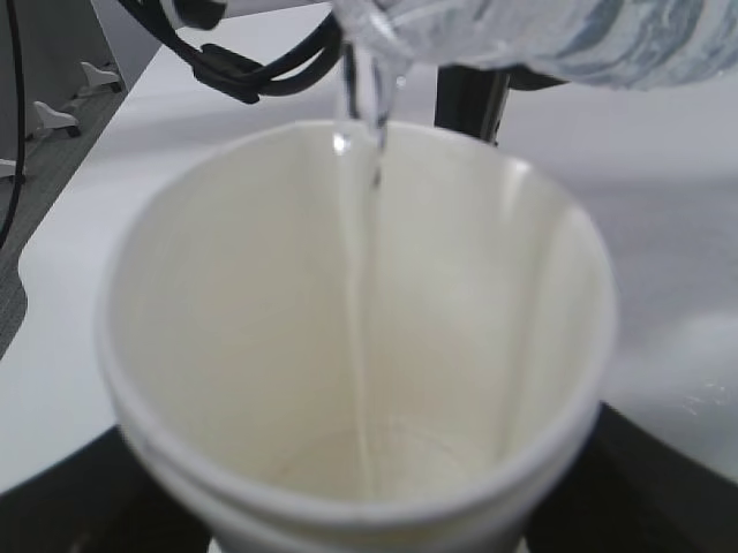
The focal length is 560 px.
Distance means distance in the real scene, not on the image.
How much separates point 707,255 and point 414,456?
0.495 ft

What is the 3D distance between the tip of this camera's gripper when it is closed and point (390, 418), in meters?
0.045

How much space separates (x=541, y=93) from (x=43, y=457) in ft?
1.106

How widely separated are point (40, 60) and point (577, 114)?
2.377 meters

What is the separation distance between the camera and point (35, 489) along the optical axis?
69 millimetres

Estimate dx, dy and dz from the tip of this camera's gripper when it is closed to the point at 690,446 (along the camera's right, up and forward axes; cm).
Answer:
(9.1, -2.9, 4.0)

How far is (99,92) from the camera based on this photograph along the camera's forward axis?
99.23 inches

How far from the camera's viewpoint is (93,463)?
75 mm

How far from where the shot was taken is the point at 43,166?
1971 mm

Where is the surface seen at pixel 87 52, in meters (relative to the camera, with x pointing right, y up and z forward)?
(-1.205, 0.861, 2.415)

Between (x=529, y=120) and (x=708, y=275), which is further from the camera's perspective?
(x=529, y=120)

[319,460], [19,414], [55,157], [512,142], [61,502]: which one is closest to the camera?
[61,502]

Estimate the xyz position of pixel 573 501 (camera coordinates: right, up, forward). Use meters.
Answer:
(0.028, -0.035, 0.080)

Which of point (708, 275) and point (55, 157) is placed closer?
point (708, 275)

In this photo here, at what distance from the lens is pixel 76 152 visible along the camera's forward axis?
2.024m

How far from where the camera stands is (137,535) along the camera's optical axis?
69 millimetres

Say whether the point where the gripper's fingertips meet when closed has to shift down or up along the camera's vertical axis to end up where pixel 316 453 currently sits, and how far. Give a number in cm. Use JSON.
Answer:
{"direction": "down", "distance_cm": 2.8}

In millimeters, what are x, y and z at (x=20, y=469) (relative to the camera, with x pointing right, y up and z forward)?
(-118, -72, 191)

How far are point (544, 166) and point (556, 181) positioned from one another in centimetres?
1.6

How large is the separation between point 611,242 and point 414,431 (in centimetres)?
13.2

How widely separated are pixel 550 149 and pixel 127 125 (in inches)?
12.41

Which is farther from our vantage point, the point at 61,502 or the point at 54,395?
the point at 54,395

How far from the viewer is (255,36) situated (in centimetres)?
55.9

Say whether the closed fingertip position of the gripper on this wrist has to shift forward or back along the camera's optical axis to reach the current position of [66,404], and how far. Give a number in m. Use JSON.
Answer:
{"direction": "forward", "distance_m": 0.090}

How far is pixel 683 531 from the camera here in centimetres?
5.8

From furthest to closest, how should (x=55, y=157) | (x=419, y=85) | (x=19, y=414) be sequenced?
(x=55, y=157) > (x=419, y=85) > (x=19, y=414)

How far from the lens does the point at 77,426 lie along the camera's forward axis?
0.202 meters
